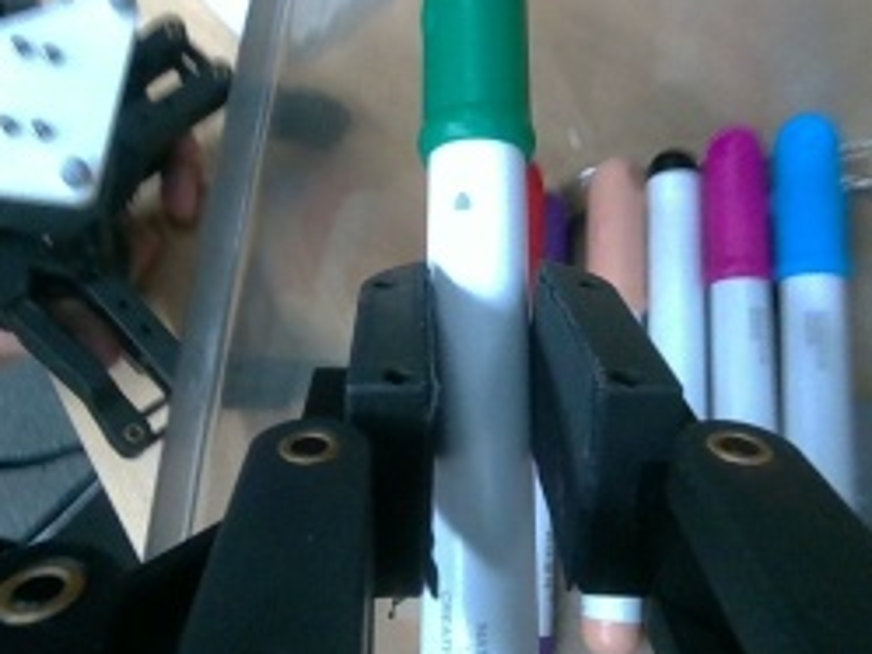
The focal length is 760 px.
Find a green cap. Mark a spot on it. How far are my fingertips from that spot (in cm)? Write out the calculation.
Where the fingertips would meet: at (465, 341), depth ≈ 11.2 cm
Green cap: at (471, 36), depth ≈ 10.3 cm
Ahead = object depth − fingertip depth = 10.3 − 11.2 = -0.9 cm
Right of the fingertips ≈ 0.0 cm
Down from the fingertips ≈ -4.2 cm
Total distance = √(ahead² + right² + down²) = √((-0.9)² + 0.0² + (-4.2)²) = 4.3 cm
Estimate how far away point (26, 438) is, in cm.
118.1
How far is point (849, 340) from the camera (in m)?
0.19
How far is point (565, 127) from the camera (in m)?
0.26
